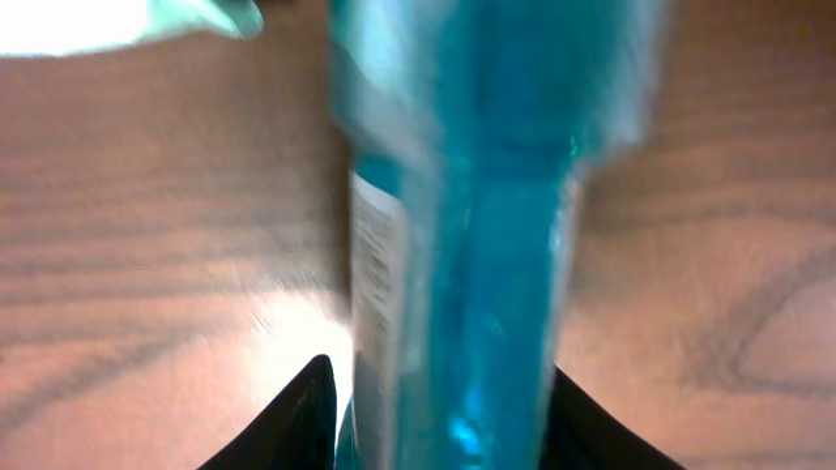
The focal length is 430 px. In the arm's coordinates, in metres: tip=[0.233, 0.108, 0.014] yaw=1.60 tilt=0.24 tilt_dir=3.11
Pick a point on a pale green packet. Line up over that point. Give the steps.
Pale green packet: at (47, 26)
Where the gripper would land: (412, 335)
Error right in the picture ≈ -0.090 m
Error up in the picture ≈ 0.082 m
Picture right, in the arm's axes = (cos(yaw), sin(yaw)) = (cos(1.60), sin(1.60)) = (-0.029, 1.000)
Picture up, in the arm's axes = (-sin(yaw), cos(yaw)) = (-1.000, -0.029)
Move = error right × picture right + error up × picture up = -0.090 × (-0.029, 1.000) + 0.082 × (-1.000, -0.029) = (-0.079, -0.092) m
New position = tip + move = (0.233, 0.108) + (-0.079, -0.092) = (0.154, 0.016) m
Distance to move = √((-0.079)² + (-0.092)²) = 0.121 m
Lined up to begin with (within 0.02 m)? 0.121 ≥ 0.02, so no
